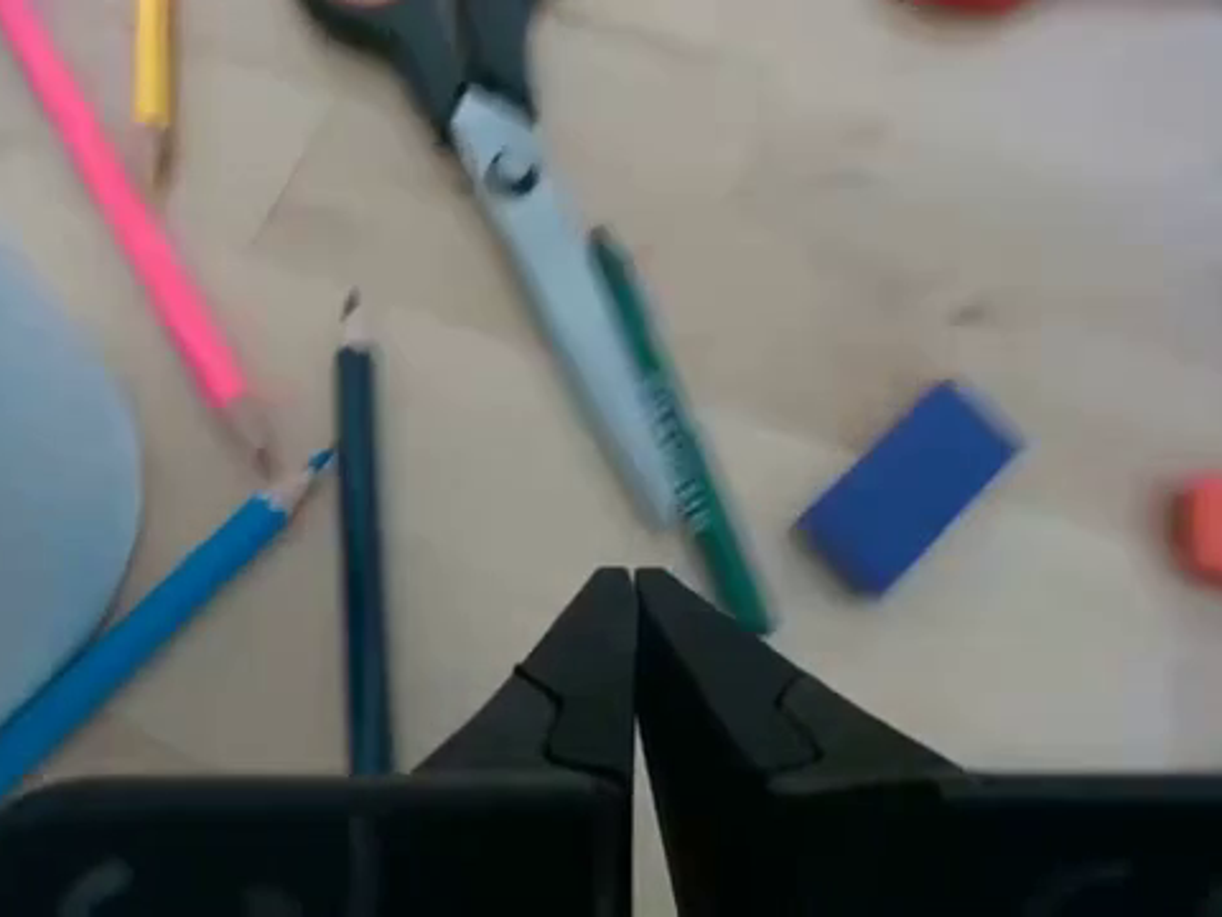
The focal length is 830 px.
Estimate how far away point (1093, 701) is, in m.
0.148
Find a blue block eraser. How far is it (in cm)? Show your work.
Pixel: (894, 500)
Edges: (871, 450), (947, 526)
Apparent size = √((947 − 871)² + (526 − 450)²) = 107 px
True size ≈ 1.9 cm
Depth = focal length × true size / apparent size = 830 × 1.9 / 107 = 14.7 cm
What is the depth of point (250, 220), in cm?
17.2
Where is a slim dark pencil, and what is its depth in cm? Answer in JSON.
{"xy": [357, 373], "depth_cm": 15.8}
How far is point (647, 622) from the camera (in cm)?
8.9
